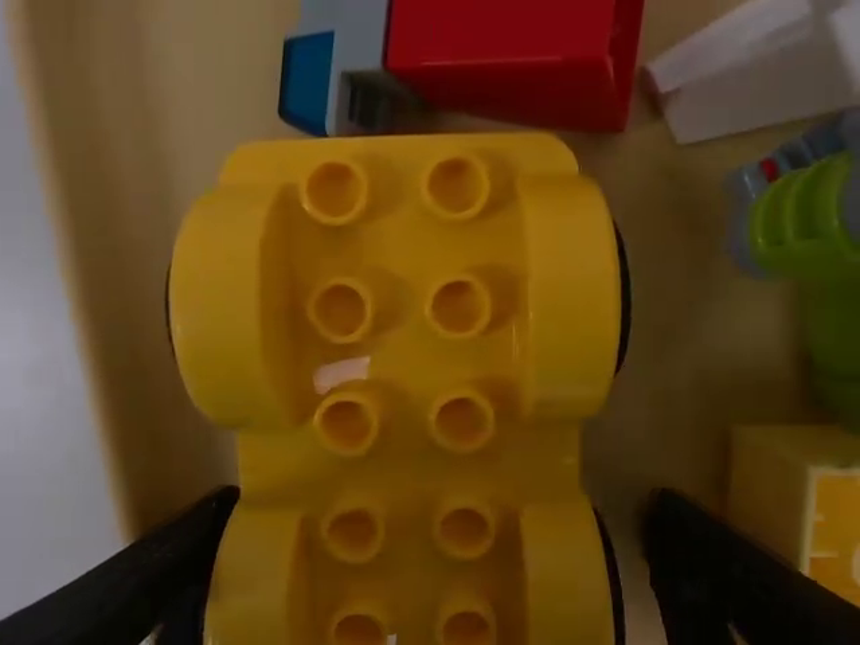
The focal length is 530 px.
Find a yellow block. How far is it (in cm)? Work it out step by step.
Location: (395, 305)
Opposite edges: (188, 389), (608, 389)
Apparent span = 608 - 188 = 420 px
True span: about 5.1 cm
Depth = focal length * true span / apparent span = 530 * 5.1 / 420 = 6.4 cm
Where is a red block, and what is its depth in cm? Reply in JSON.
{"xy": [544, 63], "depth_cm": 6.4}
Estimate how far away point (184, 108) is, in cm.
9.3
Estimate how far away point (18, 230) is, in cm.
9.7
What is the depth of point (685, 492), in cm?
10.0
